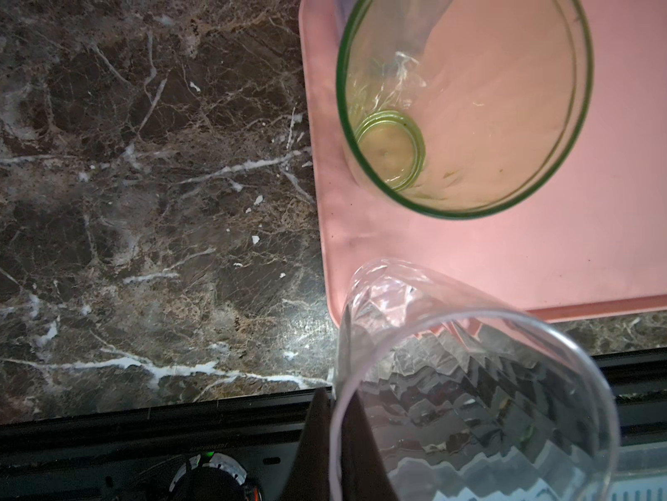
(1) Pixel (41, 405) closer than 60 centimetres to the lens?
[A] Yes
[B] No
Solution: A
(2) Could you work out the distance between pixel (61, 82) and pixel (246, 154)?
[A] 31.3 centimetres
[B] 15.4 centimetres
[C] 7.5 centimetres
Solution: B
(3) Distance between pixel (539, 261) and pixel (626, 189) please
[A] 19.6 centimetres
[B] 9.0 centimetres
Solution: B
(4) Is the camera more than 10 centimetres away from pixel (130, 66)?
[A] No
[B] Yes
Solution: B
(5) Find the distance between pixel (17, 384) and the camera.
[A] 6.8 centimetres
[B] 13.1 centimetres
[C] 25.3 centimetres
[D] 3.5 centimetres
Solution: C
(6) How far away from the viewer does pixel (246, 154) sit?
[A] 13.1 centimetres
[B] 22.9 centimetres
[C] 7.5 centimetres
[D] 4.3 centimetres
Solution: B
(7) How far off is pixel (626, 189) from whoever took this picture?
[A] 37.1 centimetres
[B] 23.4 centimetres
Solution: B
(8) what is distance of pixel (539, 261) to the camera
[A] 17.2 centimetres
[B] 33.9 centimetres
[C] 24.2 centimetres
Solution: C
